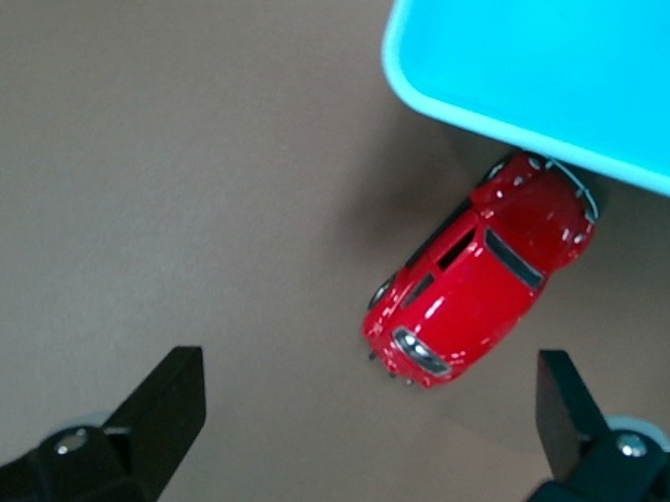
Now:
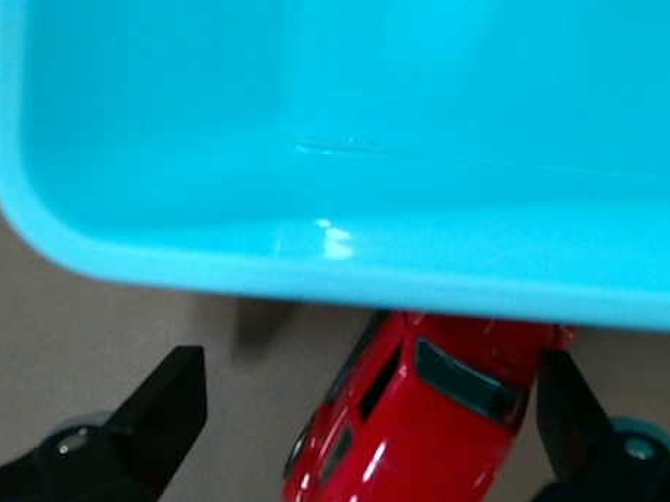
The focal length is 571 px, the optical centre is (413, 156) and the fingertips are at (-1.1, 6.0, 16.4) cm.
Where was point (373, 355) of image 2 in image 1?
[452, 233]
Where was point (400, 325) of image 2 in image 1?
[475, 217]
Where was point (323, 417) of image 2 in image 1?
[405, 273]
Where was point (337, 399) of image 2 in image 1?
[418, 261]
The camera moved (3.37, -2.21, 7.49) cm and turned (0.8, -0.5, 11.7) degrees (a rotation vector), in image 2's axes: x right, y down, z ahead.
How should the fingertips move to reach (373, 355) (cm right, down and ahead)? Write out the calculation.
Same point in image 1: (452, 233)
Lens distortion: small
Corrected for the turn = (452, 233) rotated by (-0.8, 0.5, -11.7) degrees = (473, 231)
Shift in y = 231 - 355 = -124 px
Pixels from centre = 231 - 156 = 75 px
Depth = (focal length · move down - pixels from centre · move ahead) / shift = (571 · (-2.21) - 75 · 7.49) / (-124) = (-1261.91 - 561.75) / (-124) = -1823.66 / (-124) = 14.7 cm
Right of the camera = (x - centre x) · depth / focal length = (373 - 413) · 14.7 / 571 = -1.0 cm
Down from the camera = (y - centre y) · depth / focal length = (355 - 156) · 14.7 / 571 = 5.1 cm
From the fingertips = (right, down, depth) - fingertips = (-1.0, 5.1, 14.7) - (-1.1, 6.0, 16.4) = (0.1, -0.9, -1.7) cm
Would the fingertips close on that exact spot? maybe
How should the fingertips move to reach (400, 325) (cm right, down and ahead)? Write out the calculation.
Same point in image 1: (475, 217)
Lens distortion: small
Corrected for the turn = (475, 217) rotated by (-0.8, 0.5, -11.7) degrees = (492, 211)
Shift in y = 211 - 325 = -114 px
Pixels from centre = 211 - 156 = 55 px
Depth = (focal length · move down - pixels from centre · move ahead) / shift = (571 · (-2.21) - 55 · 7.49) / (-114) = (-1261.91 - 411.95) / (-114) = -1673.86 / (-114) = 14.7 cm
Right of the camera = (x - centre x) · depth / focal length = (400 - 413) · 14.7 / 571 = -0.3 cm
Down from the camera = (y - centre y) · depth / focal length = (325 - 156) · 14.7 / 571 = 4.4 cm
From the fingertips = (right, down, depth) - fingertips = (-0.3, 4.4, 14.7) - (-1.1, 6.0, 16.4) = (0.8, -1.6, -1.7) cm
Would the fingertips close on that exact spot? no
